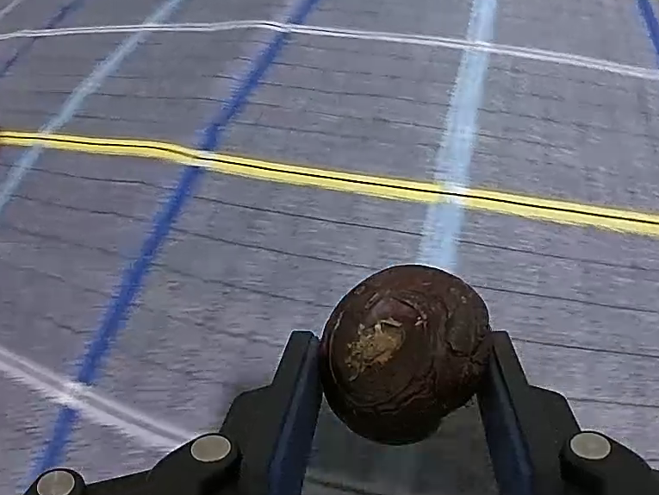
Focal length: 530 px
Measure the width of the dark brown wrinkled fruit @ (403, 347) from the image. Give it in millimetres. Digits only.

39

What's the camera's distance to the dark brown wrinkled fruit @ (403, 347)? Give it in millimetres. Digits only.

101

